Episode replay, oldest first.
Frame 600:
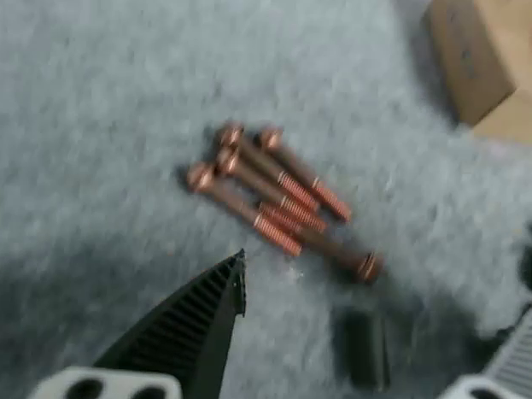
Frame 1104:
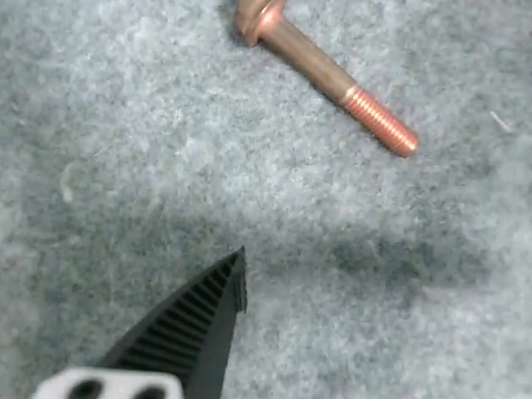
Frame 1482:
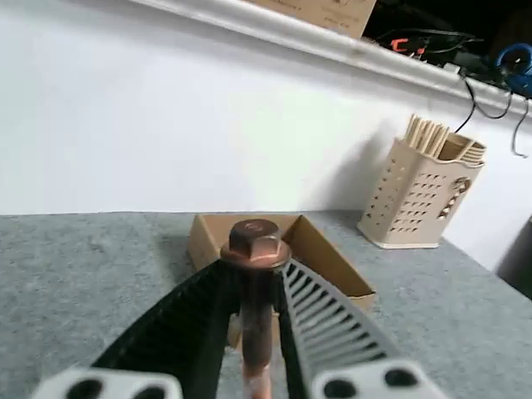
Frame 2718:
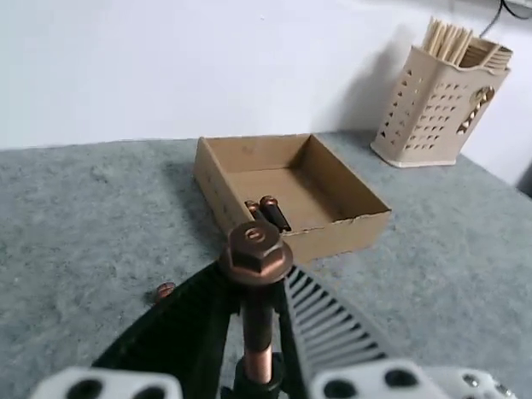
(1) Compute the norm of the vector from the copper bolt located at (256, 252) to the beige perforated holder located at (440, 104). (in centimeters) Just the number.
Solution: 54.9
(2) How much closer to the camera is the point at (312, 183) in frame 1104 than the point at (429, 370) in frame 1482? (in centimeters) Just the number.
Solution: 27.6
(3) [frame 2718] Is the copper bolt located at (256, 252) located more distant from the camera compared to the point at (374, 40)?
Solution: nope
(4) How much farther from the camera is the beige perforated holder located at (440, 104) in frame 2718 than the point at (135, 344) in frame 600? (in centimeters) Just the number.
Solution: 48.2
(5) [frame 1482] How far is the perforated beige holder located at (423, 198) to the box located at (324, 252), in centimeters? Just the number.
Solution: 22.4
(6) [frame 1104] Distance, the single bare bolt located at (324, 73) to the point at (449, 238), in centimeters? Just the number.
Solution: 7.2
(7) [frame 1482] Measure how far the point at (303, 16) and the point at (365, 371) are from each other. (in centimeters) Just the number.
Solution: 51.8
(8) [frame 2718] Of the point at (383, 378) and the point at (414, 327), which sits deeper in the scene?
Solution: point at (414, 327)
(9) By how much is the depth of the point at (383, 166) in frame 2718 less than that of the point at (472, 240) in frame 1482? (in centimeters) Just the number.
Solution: 38.1
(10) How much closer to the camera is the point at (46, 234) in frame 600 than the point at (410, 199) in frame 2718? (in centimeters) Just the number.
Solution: 35.1
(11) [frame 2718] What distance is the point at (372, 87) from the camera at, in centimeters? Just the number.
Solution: 65.2
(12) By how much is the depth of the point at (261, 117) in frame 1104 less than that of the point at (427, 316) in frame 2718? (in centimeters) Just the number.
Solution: 22.8
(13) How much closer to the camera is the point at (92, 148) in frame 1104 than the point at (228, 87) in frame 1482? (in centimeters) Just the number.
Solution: 35.8
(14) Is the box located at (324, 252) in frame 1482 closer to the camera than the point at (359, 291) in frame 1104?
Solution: nope
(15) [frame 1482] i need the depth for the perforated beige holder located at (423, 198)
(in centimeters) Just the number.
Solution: 62.0
